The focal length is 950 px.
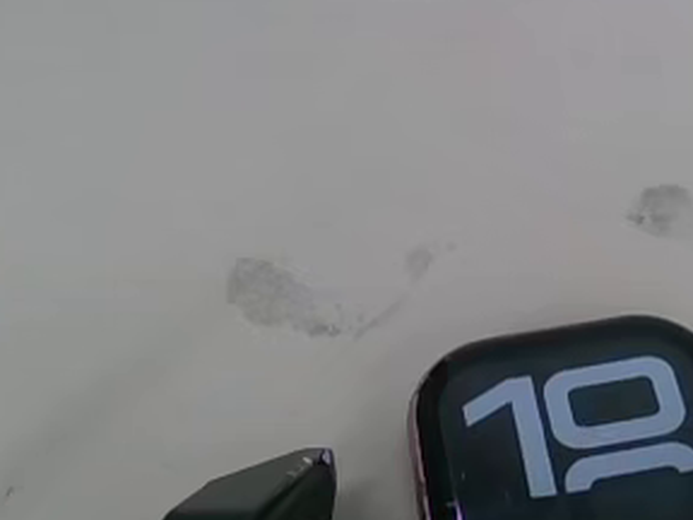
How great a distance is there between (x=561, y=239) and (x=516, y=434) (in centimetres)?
3.6

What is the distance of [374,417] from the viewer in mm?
109

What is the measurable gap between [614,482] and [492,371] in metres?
0.02

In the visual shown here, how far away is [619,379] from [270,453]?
4.0 cm

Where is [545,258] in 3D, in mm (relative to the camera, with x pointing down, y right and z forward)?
(0, 26, 120)

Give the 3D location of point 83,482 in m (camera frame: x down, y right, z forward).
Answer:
(0.026, -0.030, 0.111)

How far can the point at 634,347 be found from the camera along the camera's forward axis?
0.10m

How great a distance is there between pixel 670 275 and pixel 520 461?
1.51 inches

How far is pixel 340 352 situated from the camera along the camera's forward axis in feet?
0.38

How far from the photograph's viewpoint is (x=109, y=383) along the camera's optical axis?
11.9cm

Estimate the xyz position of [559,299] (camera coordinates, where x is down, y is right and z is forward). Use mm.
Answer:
(5, 26, 116)

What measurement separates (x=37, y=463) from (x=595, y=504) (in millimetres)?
65

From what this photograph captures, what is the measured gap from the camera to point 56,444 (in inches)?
4.52

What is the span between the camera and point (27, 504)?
0.11m

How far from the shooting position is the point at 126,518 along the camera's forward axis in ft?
0.35

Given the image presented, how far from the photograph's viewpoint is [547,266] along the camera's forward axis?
0.12m

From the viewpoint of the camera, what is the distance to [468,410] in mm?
100
